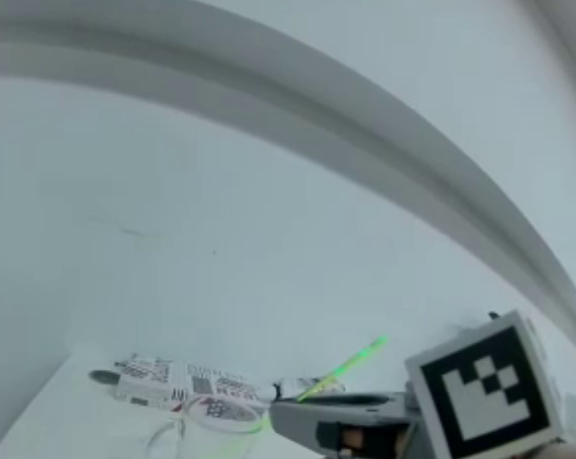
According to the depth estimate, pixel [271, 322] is 67.7 cm from the camera.
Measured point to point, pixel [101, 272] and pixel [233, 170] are 36.1 cm apart.
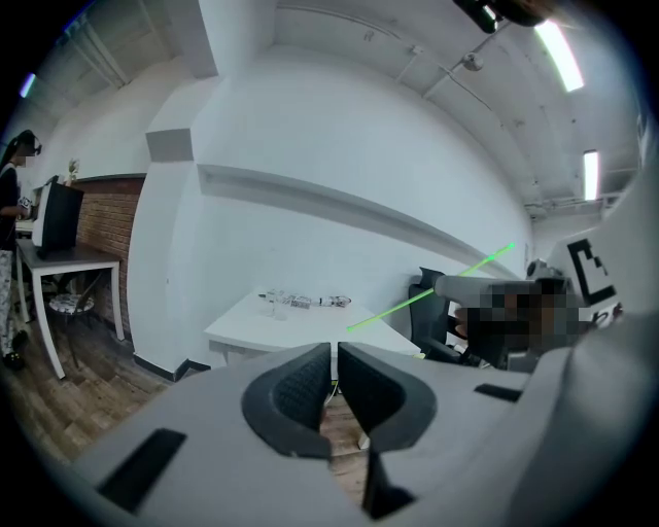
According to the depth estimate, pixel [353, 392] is 8.2 cm from the camera.
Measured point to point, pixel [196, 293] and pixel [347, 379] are 123.4 cm apart.
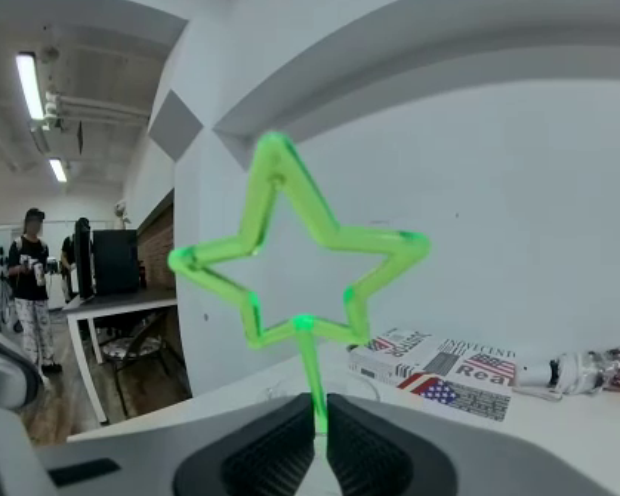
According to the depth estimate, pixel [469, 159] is 38.7 cm from the camera.
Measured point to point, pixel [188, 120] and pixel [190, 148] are 13.7 cm apart.
